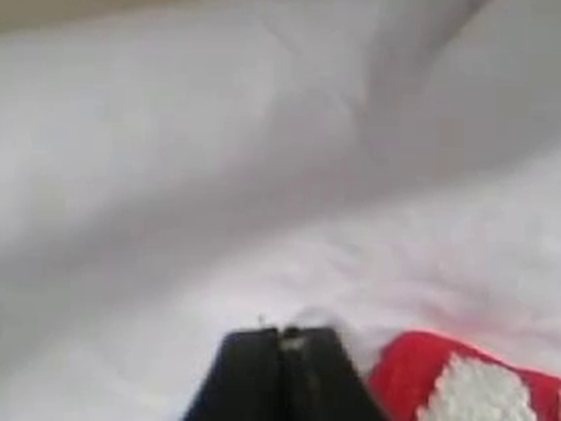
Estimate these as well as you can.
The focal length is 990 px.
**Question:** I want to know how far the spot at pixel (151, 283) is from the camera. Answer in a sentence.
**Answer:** From where the picture was taken, the spot at pixel (151, 283) is about 204 mm away.

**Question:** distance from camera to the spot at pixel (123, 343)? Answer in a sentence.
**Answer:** The camera sees the spot at pixel (123, 343) at a depth of 201 mm.

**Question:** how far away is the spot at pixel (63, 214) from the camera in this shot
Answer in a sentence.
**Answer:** The z-distance from the camera to the spot at pixel (63, 214) is 203 mm.

